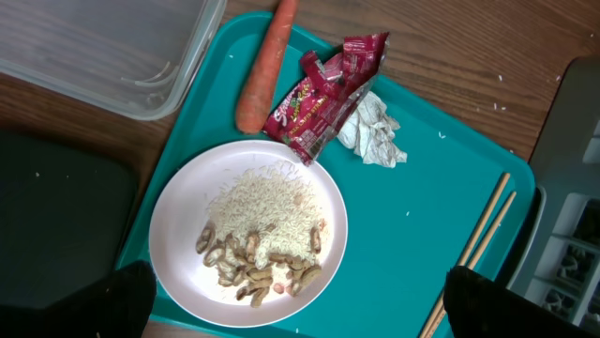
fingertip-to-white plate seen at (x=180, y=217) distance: 21.5 cm
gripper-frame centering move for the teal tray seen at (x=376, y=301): 9.0 cm to the right and 22.6 cm down
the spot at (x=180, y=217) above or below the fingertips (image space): above
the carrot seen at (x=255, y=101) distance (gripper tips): 19.2 cm
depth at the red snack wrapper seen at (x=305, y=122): 28.5 cm
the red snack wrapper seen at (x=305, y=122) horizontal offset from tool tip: 0.5 cm to the right
